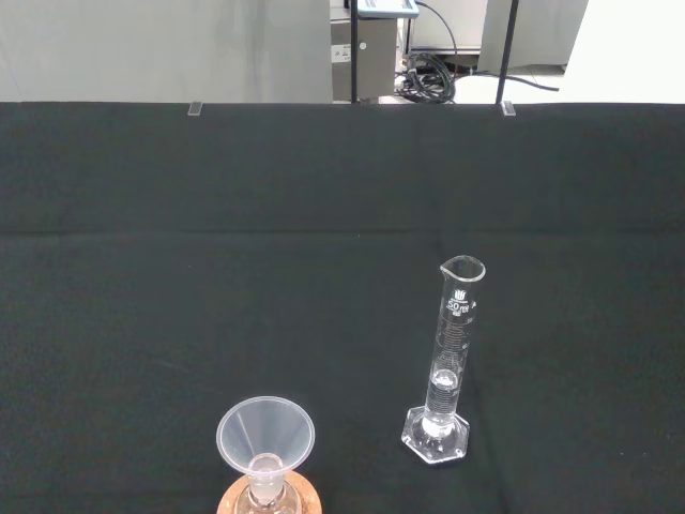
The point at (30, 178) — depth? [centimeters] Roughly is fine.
87
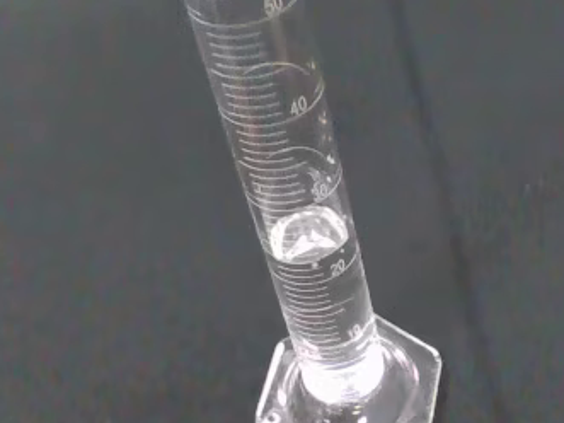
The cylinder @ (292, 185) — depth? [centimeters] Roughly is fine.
26
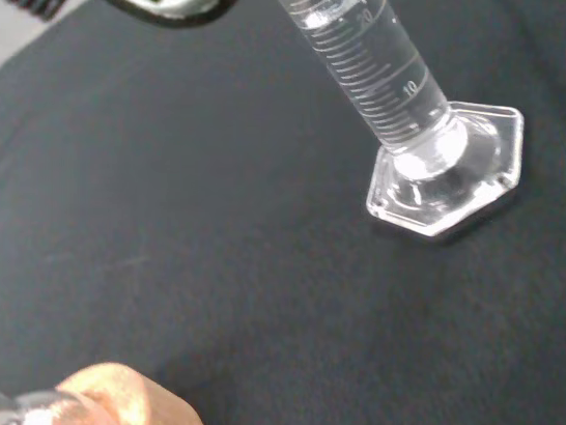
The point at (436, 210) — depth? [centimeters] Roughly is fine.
22
